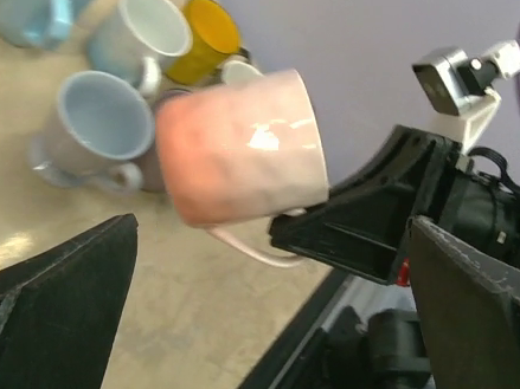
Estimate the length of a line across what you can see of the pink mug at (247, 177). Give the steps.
Physical size ≈ 8.9 cm
Edges: (170, 196), (323, 159)
Size in pixels = √((323 − 170)² + (196 − 159)²) = 157 px
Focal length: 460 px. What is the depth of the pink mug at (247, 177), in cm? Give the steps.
Distance = focal length × physical size ÷ size in pixels = 460 × 8.9 ÷ 157 = 26.1 cm
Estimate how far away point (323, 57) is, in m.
0.775
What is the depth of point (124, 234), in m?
0.137
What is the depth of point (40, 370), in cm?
9.1
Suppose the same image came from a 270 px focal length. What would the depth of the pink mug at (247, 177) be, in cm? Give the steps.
Distance = focal length × physical size ÷ size in pixels = 270 × 8.9 ÷ 157 = 15.3 cm
